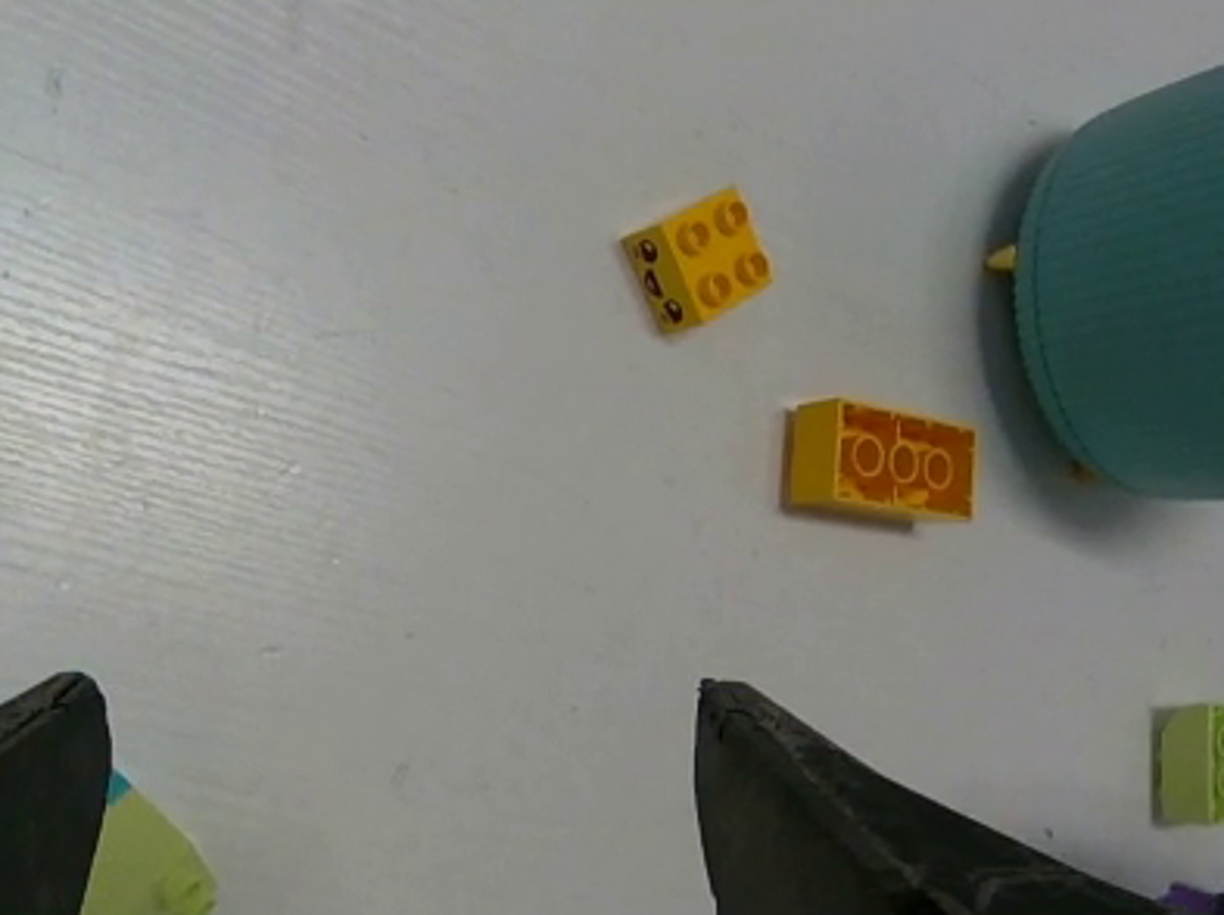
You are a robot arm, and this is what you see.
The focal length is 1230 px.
Q1. what move in the camera's directions, left/right, up/down and forward/back, gets the orange lego at (870, 462) to where the small orange plastic brick at (702, 262) is? Give it in mm.
A1. 60 mm left, 55 mm up and 31 mm back.

Q2. Is the measured width of the small orange plastic brick at (702, 262) below 86 mm?
A2. Yes.

